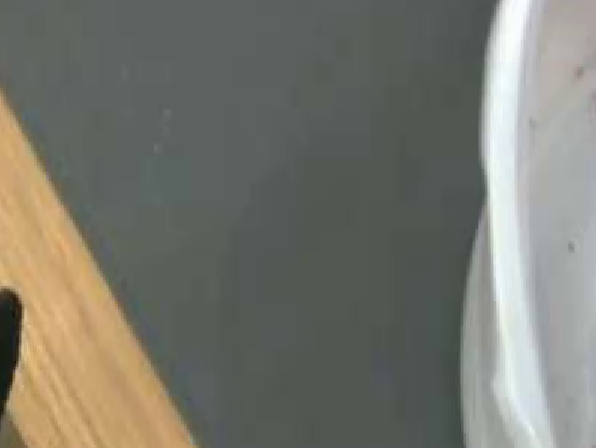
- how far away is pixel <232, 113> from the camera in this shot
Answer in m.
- roughly 0.225 metres
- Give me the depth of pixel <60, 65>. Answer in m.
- roughly 0.223 metres
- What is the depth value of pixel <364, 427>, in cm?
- roughly 20.3 centimetres
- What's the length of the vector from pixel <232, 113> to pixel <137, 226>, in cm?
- roughly 4.0 centimetres
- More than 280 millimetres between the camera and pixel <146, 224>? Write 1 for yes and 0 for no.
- 0
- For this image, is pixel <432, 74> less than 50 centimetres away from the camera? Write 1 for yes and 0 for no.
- 1
